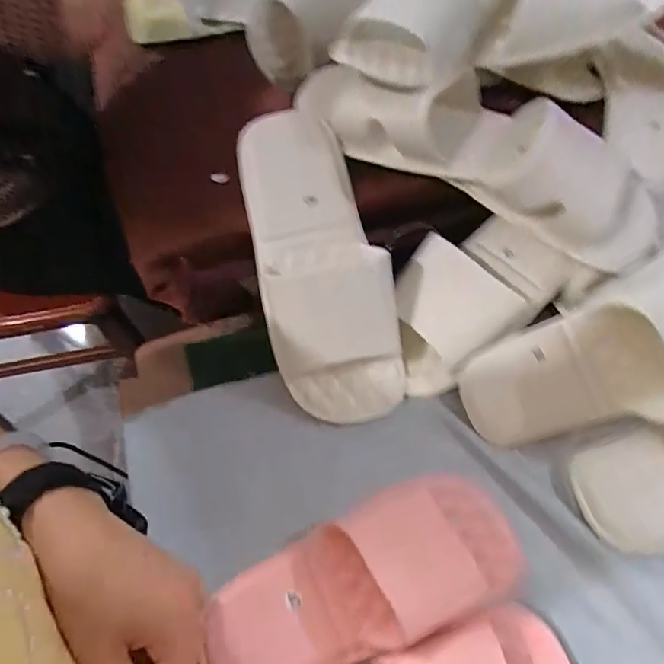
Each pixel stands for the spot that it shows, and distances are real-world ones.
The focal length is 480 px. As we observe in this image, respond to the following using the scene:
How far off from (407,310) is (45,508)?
30.2 centimetres

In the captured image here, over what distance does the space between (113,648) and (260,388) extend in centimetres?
23.2

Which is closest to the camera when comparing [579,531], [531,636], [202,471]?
[531,636]

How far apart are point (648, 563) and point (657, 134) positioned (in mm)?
378

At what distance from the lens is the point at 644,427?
0.382m

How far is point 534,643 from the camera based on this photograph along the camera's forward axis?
32.1 centimetres

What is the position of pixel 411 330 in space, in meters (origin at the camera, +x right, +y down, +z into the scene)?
(0.071, -0.002, 0.433)

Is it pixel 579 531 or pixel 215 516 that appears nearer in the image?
pixel 579 531

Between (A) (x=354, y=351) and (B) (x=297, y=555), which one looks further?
(A) (x=354, y=351)

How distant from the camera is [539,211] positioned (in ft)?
1.304

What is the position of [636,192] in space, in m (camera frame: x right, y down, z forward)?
(0.266, -0.122, 0.423)

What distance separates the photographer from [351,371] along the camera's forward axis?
1.351 feet

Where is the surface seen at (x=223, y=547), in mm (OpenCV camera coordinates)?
(-108, 215, 482)

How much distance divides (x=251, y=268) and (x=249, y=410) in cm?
13.1

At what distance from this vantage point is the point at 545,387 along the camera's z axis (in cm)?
40.2

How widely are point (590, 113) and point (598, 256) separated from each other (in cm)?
14.8

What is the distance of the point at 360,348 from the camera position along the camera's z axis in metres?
0.401

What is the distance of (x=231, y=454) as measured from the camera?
1.541 feet

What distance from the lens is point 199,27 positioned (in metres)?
0.649

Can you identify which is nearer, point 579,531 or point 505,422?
point 579,531

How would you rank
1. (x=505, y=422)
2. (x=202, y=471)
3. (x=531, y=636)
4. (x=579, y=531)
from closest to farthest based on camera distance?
(x=531, y=636), (x=579, y=531), (x=505, y=422), (x=202, y=471)

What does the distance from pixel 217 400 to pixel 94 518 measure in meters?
0.175

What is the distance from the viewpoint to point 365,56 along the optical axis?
41.1 centimetres
